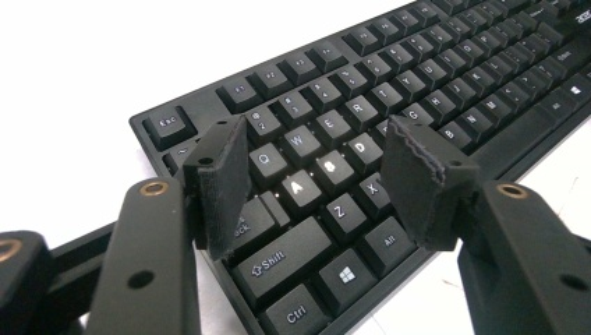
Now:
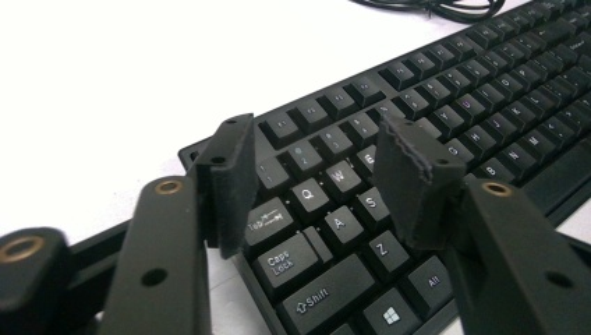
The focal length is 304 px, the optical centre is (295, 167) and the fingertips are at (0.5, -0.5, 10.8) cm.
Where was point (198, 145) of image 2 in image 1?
[151, 112]
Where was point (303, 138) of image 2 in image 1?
[262, 104]
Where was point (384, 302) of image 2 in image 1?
[340, 262]
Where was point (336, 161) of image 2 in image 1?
[295, 126]
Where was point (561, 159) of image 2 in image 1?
[515, 122]
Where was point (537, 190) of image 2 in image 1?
[491, 152]
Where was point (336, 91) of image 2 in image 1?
[297, 56]
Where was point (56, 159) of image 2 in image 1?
out of view
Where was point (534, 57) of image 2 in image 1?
[496, 24]
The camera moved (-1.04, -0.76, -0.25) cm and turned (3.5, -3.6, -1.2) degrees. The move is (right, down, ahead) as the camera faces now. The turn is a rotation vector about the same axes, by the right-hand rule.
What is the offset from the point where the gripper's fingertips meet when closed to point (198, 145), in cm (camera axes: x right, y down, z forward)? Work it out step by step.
Match in image 1: (151, 112)
Lens distortion: small
With the camera's turn undone = (151, 112) rotated by (-3.5, 3.6, 1.2) degrees = (176, 130)
Disparity in x = 176 - 198 = -22 px
Pixels from centre = 176 - 295 = -119 px
Depth = (focal length × move right - pixels from centre × move ahead) / disparity = (304 × (-1.04) - (-119) × (-0.25)) / (-22) = (-316.16 - 29.75) / (-22) = -345.91 / (-22) = 15.7 cm
Right of the camera = (x - centre x) × depth / focal length = (198 - 295) × 15.7 / 304 = -5.0 cm
Down from the camera = (y - centre y) × depth / focal length = (145 - 167) × 15.7 / 304 = -1.1 cm
Offset = (right, down, depth) - fingertips = (-5.0, -1.1, 15.7) - (0.5, -0.5, 10.8) = (-5.5, -0.6, 4.9) cm
Is that point where the fingertips would close? no
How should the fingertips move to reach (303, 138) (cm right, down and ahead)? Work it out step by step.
Match in image 1: (262, 104)
Lens distortion: small
With the camera's turn undone = (262, 104) rotated by (-3.5, 3.6, 1.2) degrees = (283, 123)
Disparity in x = 283 - 303 = -20 px
Pixels from centre = 283 - 295 = -12 px
Depth = (focal length × move right - pixels from centre × move ahead) / disparity = (304 × (-1.04) - (-12) × (-0.25)) / (-20) = (-316.16 - 3) / (-20) = -319.16 / (-20) = 16.0 cm
Right of the camera = (x - centre x) × depth / focal length = (303 - 295) × 16.0 / 304 = 0.4 cm
Down from the camera = (y - centre y) × depth / focal length = (138 - 167) × 16.0 / 304 = -1.5 cm
Offset = (right, down, depth) - fingertips = (0.4, -1.5, 16.0) - (0.5, -0.5, 10.8) = (-0.1, -1.0, 5.2) cm
Is that point where the fingertips would close? no
